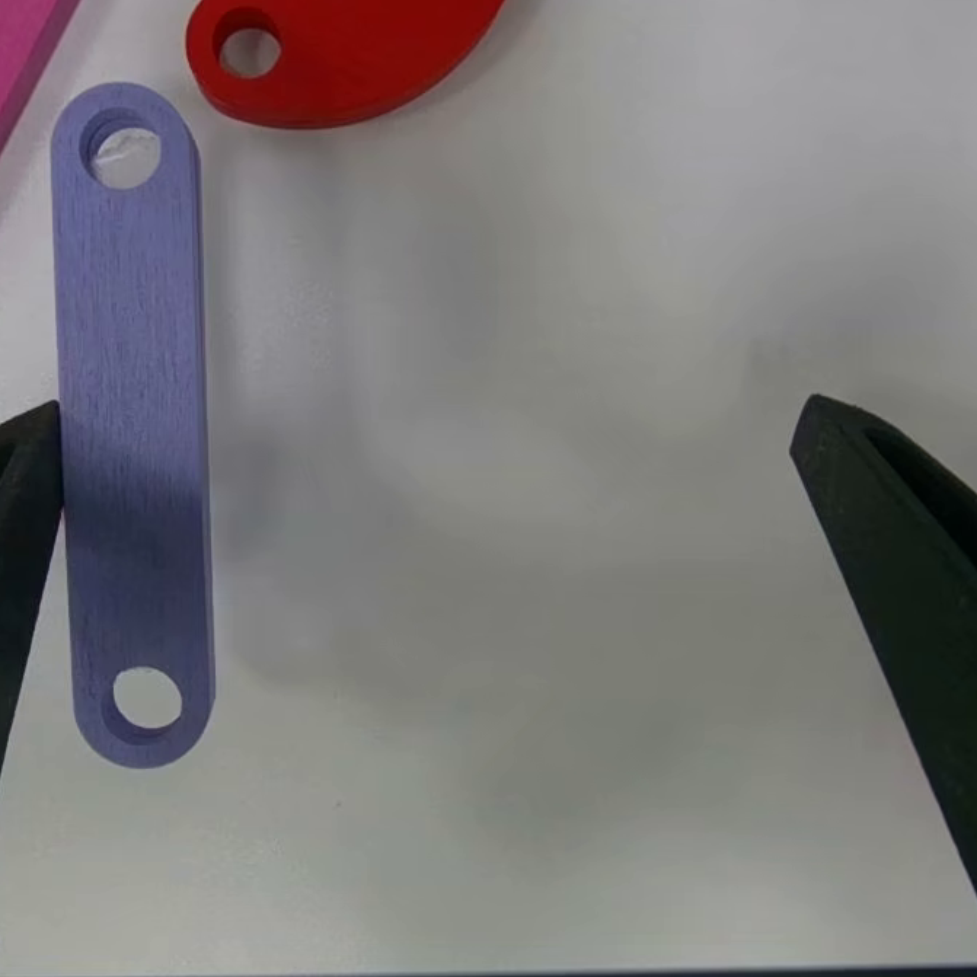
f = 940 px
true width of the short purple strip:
0.019 m.
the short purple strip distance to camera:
0.120 m.
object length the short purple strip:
0.086 m.
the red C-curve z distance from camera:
0.137 m.
